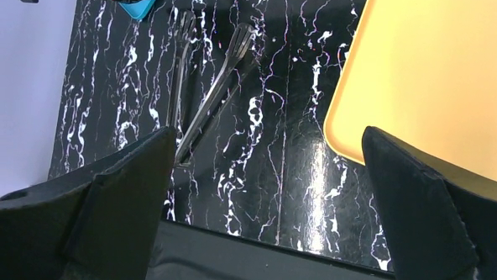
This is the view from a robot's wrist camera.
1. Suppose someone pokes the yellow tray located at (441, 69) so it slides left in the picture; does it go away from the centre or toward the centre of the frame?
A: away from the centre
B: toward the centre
B: toward the centre
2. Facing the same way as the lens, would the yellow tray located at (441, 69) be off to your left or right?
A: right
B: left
A: right
